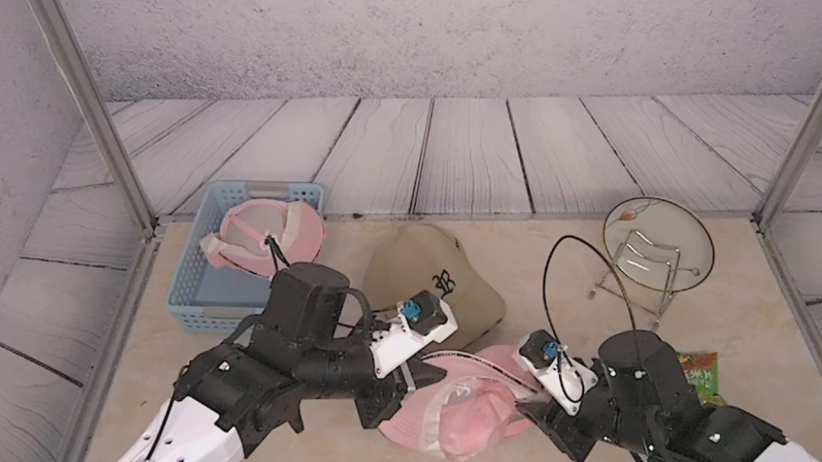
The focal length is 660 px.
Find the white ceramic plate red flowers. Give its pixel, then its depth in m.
(658, 245), 1.013 m
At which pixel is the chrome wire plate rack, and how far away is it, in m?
(645, 275), 1.092 m
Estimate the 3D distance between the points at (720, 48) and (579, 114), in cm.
23.0
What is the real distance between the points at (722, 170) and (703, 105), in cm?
16.4
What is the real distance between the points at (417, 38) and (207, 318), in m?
0.542
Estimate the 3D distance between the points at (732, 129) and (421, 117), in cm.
53.6
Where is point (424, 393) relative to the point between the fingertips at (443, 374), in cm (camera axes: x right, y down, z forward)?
-2.1, 1.9, -1.1
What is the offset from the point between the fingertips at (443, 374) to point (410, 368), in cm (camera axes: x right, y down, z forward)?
-3.5, -1.8, -7.0
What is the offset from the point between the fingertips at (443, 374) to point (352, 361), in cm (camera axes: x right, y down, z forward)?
-8.9, -2.7, -8.9
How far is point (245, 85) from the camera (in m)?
1.062
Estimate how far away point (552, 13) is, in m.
0.971
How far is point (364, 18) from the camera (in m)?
0.976
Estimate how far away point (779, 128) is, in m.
1.125
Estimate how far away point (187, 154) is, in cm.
116.6
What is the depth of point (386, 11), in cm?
97.1
